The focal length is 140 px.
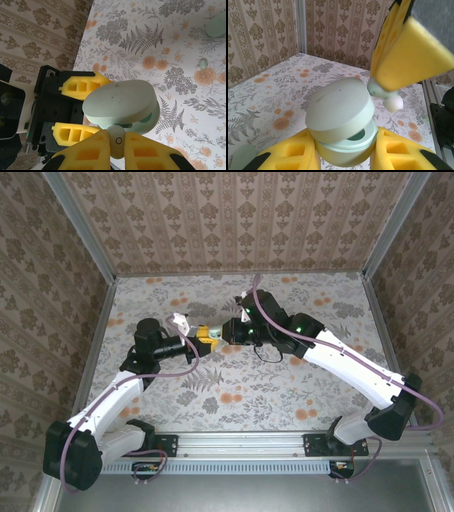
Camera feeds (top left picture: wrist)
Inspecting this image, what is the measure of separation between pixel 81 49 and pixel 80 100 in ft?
1.639

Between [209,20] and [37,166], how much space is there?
56.1cm

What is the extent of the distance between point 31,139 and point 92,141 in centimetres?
9.6

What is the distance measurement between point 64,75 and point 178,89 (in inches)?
11.53

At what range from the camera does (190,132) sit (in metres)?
0.316

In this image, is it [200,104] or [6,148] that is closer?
[6,148]

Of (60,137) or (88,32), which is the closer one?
(60,137)

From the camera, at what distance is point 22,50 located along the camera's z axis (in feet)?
1.794

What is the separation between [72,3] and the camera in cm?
64.3

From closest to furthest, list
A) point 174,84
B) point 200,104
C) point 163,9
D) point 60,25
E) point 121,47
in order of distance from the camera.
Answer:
point 200,104 < point 174,84 < point 163,9 < point 121,47 < point 60,25

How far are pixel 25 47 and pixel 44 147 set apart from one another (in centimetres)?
52.5

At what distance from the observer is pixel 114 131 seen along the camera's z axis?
0.294 ft

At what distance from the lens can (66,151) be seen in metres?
0.067

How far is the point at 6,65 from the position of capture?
1.704 ft

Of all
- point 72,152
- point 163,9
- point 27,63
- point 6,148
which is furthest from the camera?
point 27,63

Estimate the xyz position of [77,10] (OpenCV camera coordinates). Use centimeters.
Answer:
(-16.8, -35.6, 66.9)

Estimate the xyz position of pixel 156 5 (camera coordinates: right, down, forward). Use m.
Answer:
(0.134, -0.244, 0.426)

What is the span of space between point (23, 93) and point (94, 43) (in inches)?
18.34

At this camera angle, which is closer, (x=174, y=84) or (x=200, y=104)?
(x=200, y=104)

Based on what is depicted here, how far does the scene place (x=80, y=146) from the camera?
2.82 inches

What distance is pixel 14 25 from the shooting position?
1.675 feet

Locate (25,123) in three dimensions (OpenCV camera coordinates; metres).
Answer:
(-0.091, 0.040, 0.148)

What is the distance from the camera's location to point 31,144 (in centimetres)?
13.9
